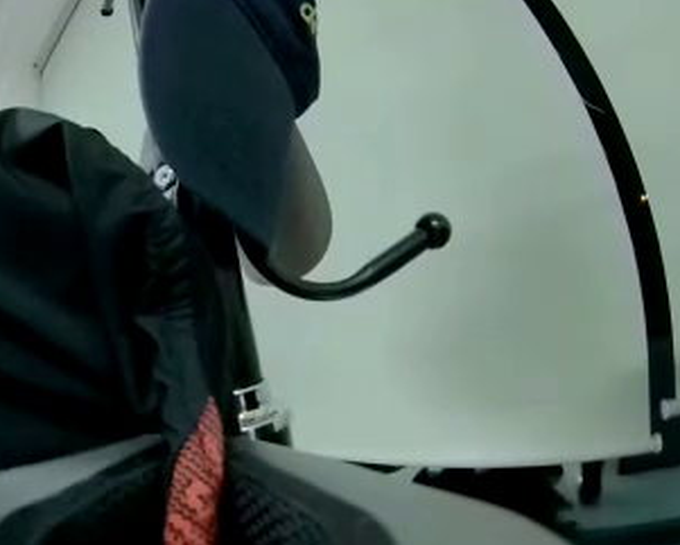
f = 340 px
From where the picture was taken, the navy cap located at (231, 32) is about 11.3 cm away.
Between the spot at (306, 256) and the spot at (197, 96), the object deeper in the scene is the spot at (306, 256).
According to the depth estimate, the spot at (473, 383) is 46.2 cm from the camera.
